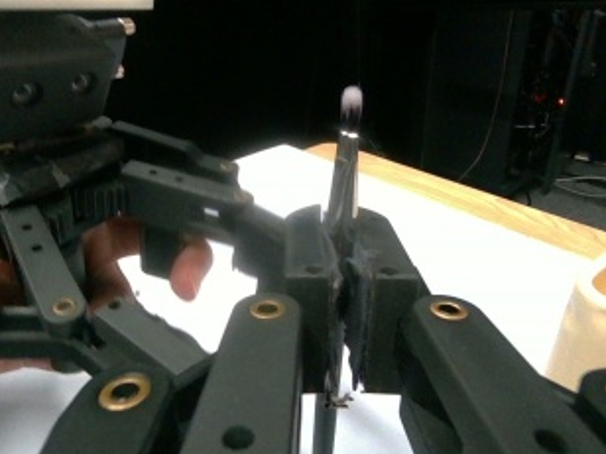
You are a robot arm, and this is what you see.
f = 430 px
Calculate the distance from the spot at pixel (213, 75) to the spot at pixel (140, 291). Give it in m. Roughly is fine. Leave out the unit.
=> 1.0
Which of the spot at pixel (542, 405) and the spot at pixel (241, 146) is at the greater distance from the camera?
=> spot at pixel (241, 146)
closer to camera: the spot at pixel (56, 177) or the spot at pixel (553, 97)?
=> spot at pixel (56, 177)
